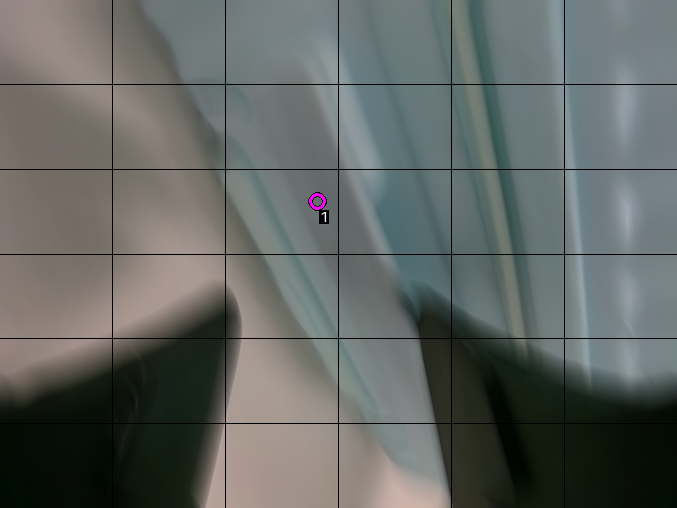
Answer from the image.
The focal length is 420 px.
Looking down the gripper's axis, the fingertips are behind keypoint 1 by 1.6 centimetres.
